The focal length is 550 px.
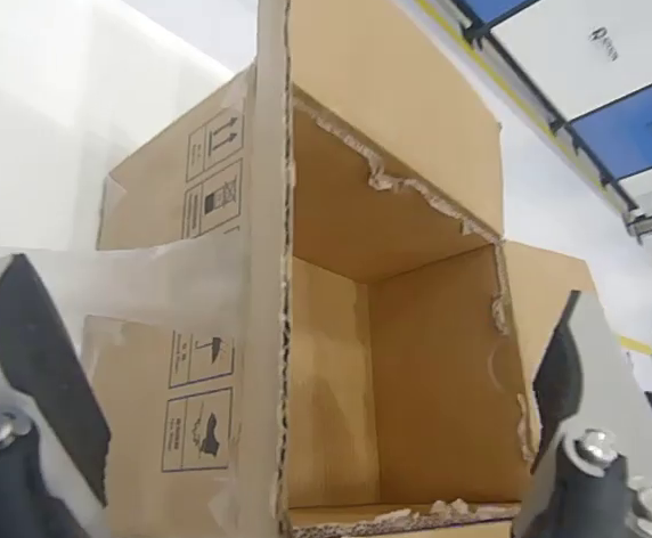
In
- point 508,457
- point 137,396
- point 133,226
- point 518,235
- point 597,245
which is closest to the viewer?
point 137,396

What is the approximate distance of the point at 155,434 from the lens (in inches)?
10.18

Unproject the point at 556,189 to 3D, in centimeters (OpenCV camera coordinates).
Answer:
(158.1, -54.3, 378.5)

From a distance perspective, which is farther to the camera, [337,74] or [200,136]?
[337,74]

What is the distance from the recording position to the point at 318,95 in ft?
1.06

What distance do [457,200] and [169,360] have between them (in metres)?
0.30

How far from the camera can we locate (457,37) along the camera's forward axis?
118.80 inches

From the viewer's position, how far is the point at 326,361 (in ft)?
1.66

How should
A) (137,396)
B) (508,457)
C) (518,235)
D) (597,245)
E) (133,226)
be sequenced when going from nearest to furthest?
1. (137,396)
2. (133,226)
3. (508,457)
4. (518,235)
5. (597,245)

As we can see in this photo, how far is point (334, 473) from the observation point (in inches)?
18.76

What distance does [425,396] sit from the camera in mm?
507

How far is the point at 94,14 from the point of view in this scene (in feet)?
1.36

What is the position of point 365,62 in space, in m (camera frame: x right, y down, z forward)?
(0.027, -0.140, 0.368)

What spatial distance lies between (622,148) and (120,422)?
5.02 meters

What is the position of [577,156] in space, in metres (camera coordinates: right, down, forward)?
(2.029, -0.909, 4.459)

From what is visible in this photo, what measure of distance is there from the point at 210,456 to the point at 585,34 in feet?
12.10

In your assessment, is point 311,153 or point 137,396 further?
point 311,153

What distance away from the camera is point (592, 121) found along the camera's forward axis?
405.5cm

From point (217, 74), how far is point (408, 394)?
35.3 centimetres

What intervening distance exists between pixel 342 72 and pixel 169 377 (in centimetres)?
22.2

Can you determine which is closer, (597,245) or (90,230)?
(90,230)

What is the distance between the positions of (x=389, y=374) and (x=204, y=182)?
323 mm

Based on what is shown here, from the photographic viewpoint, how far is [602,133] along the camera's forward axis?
424.0 centimetres
